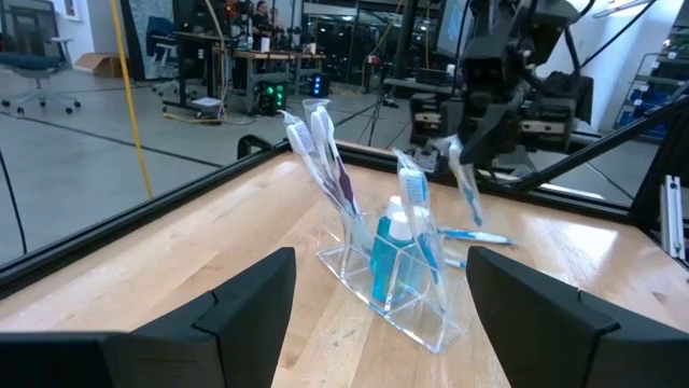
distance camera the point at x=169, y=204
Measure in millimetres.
471

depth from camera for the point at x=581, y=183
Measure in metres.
2.788

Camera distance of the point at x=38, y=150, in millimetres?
2436

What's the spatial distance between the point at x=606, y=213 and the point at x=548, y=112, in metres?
0.392

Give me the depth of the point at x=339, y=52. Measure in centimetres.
398.5

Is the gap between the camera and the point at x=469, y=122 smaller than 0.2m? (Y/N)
N.

